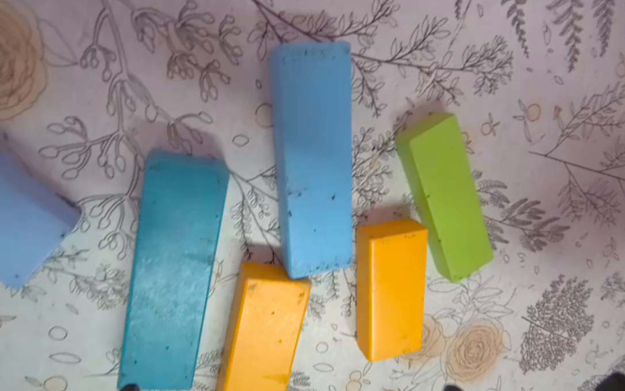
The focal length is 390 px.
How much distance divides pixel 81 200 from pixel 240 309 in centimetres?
7.2

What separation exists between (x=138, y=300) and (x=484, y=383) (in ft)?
0.664

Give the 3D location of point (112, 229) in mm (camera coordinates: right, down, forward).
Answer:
(-77, 12, 145)

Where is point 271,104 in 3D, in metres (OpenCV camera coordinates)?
(-0.017, -0.033, 0.150)

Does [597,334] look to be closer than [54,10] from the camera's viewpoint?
No

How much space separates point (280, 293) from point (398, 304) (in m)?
0.057

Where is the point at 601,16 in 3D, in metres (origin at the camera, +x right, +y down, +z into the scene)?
(0.137, -0.080, 0.188)

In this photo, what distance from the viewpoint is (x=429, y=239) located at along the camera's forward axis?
7.57 inches

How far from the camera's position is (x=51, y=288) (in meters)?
0.143

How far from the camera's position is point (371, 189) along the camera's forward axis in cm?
17.6

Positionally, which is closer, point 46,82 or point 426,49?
point 46,82

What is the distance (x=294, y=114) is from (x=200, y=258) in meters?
0.062

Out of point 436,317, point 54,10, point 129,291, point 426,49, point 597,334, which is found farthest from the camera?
point 597,334

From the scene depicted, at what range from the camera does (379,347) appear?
0.184 metres

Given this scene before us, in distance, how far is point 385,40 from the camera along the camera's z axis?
0.518 feet

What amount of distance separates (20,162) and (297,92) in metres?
0.099

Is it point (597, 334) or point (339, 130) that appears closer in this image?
point (339, 130)

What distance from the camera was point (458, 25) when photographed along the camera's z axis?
0.543 ft

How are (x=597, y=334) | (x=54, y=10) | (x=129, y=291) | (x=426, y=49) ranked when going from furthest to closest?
(x=597, y=334) > (x=426, y=49) > (x=129, y=291) > (x=54, y=10)

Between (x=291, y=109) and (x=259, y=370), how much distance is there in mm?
104

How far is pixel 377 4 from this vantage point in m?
0.153

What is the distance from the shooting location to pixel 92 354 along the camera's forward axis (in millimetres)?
156

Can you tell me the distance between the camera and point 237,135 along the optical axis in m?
0.150
